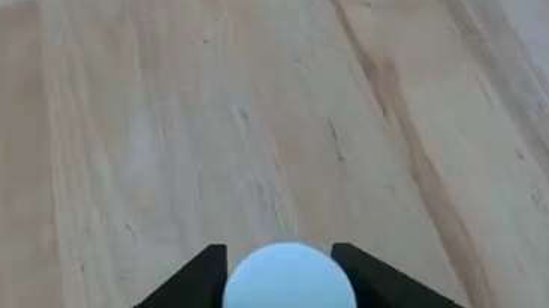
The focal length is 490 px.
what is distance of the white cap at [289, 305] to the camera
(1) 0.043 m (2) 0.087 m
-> (2) 0.087 m
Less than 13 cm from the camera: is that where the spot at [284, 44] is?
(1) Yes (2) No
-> (2) No
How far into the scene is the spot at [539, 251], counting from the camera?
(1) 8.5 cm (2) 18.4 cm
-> (2) 18.4 cm
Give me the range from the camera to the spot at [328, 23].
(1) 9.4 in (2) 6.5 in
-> (1) 9.4 in
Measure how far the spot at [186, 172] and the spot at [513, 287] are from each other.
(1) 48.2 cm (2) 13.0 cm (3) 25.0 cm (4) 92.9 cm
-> (2) 13.0 cm
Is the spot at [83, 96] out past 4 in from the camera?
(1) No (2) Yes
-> (2) Yes
